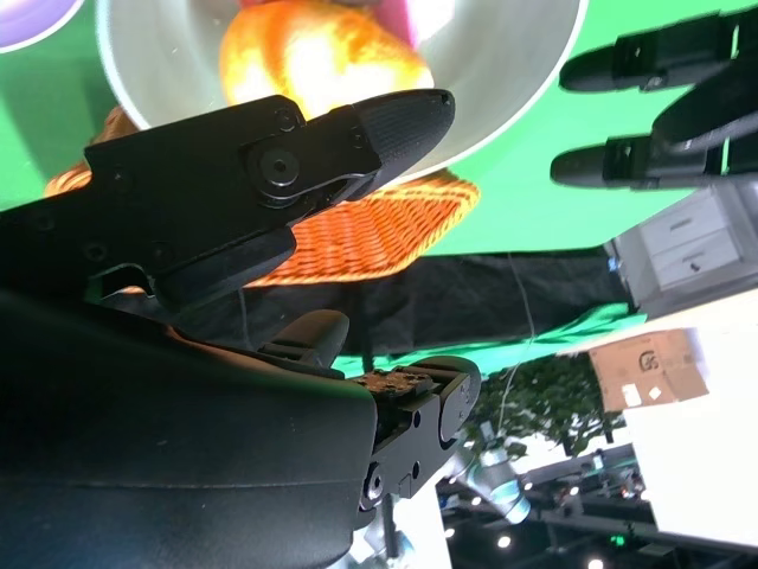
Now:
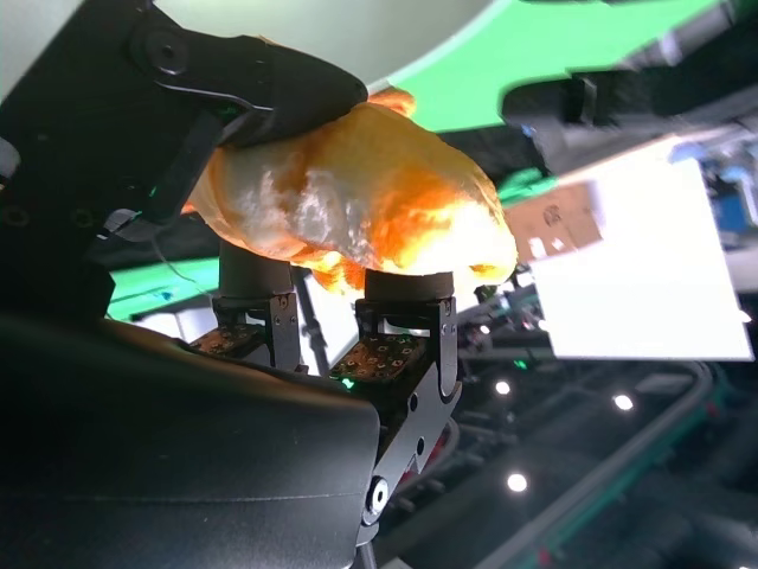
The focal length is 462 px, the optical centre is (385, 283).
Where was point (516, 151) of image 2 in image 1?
[601, 285]
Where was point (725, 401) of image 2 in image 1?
out of view
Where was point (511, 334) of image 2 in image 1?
[604, 501]
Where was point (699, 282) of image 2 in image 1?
out of view
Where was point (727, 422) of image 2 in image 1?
out of view
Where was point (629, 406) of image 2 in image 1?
out of view
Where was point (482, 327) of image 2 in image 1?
[572, 489]
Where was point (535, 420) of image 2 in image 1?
out of view
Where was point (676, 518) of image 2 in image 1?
out of view
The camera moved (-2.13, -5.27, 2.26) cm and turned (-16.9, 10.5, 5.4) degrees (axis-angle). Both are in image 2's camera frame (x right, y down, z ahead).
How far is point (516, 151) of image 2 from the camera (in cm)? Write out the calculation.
Same point in image 1: (601, 285)
Lens distortion: small
Corrected for the turn = (601, 285) rotated by (16.9, -10.5, -5.4) degrees = (505, 133)
Parallax in y = 133 - 151 = -18 px
Pixels from centre = 133 - 283 = -150 px
Depth = (focal length · move down - pixels from centre · move ahead) / parallax = (462 · (-5.27) - (-150) · 2.26) / (-18) = (-2434.74 - (-339)) / (-18) = -2095.74 / (-18) = 116.4 cm
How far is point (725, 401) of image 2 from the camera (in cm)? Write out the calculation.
Same point in image 1: out of view, so can't triangulate
Estimated depth ≈ 322.5 cm
